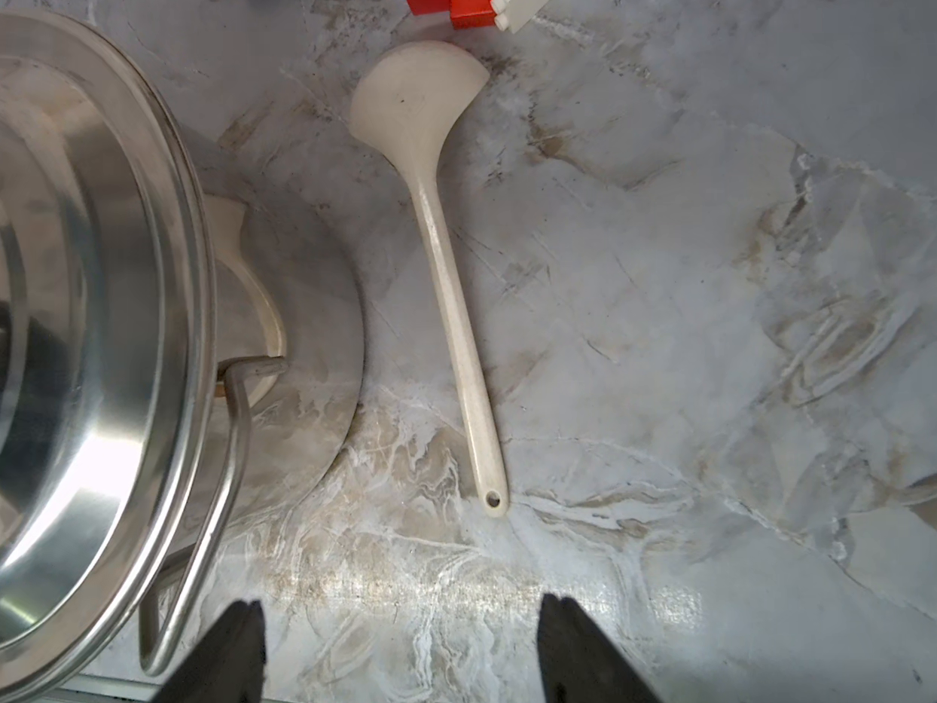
Looking down the gripper's axis, the fingertips are behind the spoon at (444, 262) by twenty-three centimetres.
From the hand's current position, the spoon at (444, 262) is to the right.
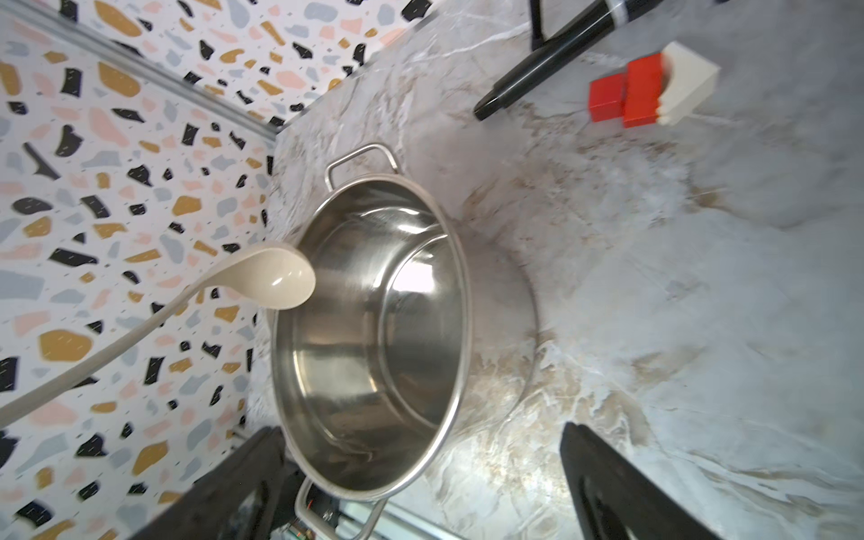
Looking down the gripper's axis, the fingertips are behind the spoon at (283, 280) by eighteen centimetres.
From the hand's current position, the spoon at (283, 280) is to the left.
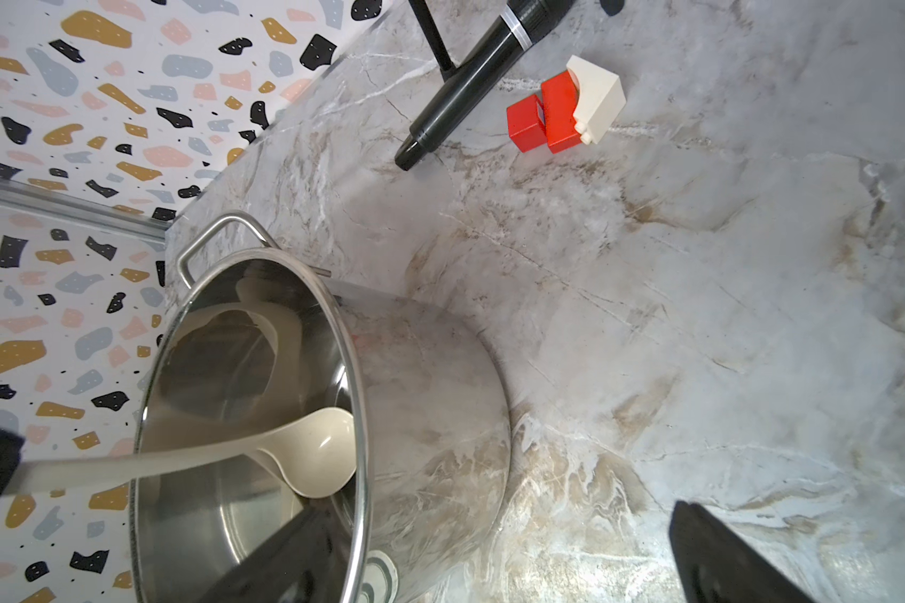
Looking down the gripper's axis, the fingertips are behind the microphone at (471, 84) by thirty-four centimetres.
From the hand's current position, the microphone at (471, 84) is to the left.
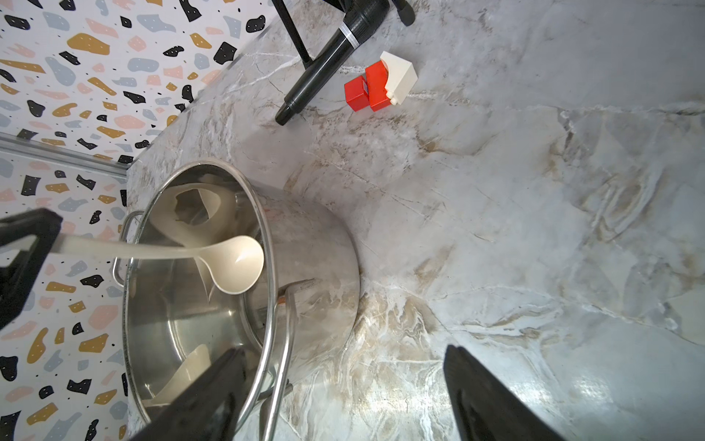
Looking down the gripper's axis, the fingertips are behind the pot at (317, 244) by sixteen centimetres.
From the hand's current position, the pot at (317, 244) is to the left.
